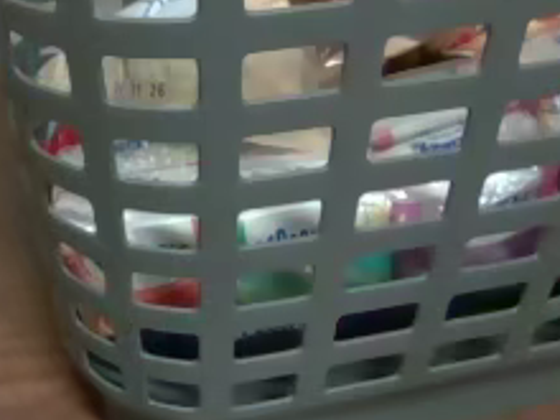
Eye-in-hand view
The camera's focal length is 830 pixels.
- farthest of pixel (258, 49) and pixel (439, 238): pixel (439, 238)
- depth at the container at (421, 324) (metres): 0.275
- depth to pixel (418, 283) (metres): 0.260
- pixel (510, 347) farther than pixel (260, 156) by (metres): 0.083
